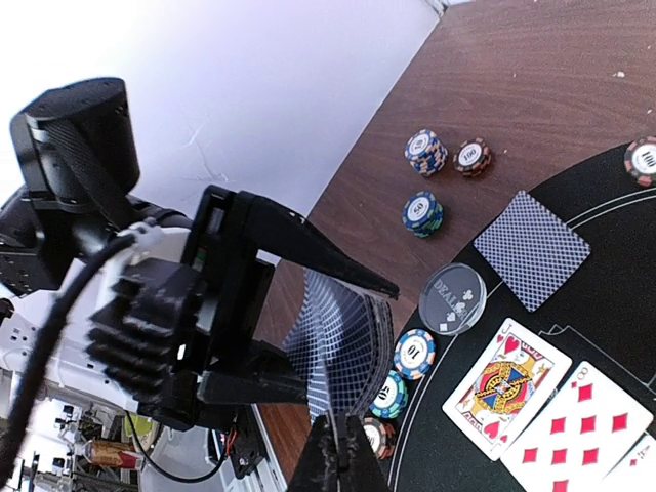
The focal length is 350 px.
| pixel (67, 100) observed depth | 13.0 centimetres. |
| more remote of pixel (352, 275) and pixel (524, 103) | Pixel (524, 103). |
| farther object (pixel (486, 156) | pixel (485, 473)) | Pixel (486, 156). |
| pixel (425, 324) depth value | 27.5 centimetres. |
